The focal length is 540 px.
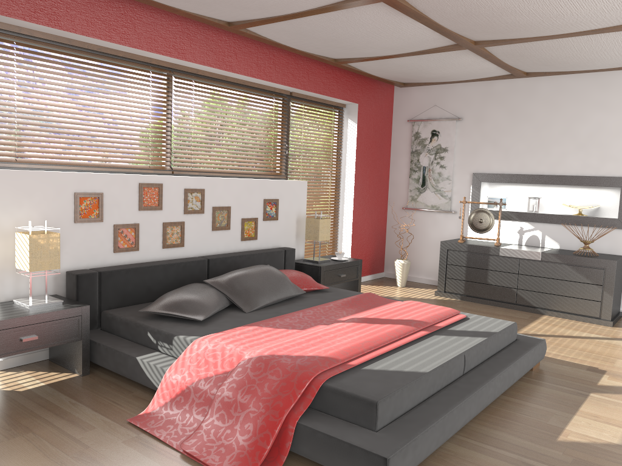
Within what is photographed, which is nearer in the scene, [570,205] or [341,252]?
[341,252]

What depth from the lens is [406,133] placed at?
21.9 feet

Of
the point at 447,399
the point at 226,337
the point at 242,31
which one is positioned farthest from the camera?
the point at 242,31

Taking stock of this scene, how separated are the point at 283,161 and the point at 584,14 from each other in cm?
302

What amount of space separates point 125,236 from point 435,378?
2.36 metres

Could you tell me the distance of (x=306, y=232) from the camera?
5.24 metres

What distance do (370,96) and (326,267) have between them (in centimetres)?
240

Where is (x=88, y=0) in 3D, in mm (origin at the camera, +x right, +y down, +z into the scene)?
(-1469, -1541, 3564)

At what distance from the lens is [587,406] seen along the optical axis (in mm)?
3066

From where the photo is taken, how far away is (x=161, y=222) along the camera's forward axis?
4.06m

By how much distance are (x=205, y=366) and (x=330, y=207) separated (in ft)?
12.2

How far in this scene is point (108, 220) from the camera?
3.72 m

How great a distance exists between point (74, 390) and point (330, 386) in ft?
5.02

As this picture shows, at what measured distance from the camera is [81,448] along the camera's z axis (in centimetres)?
237

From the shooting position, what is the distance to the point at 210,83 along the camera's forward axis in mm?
4741

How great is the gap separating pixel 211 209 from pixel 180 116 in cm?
81

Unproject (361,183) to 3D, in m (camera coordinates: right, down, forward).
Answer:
(0.60, -0.59, 6.38)

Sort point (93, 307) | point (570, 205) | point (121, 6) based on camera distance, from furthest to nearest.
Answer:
point (570, 205), point (121, 6), point (93, 307)

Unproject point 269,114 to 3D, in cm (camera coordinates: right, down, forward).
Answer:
(-41, -116, 530)

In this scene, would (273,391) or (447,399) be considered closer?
(273,391)

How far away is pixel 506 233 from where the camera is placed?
5997 millimetres

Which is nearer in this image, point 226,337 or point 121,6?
point 226,337

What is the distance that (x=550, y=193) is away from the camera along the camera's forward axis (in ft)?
19.4
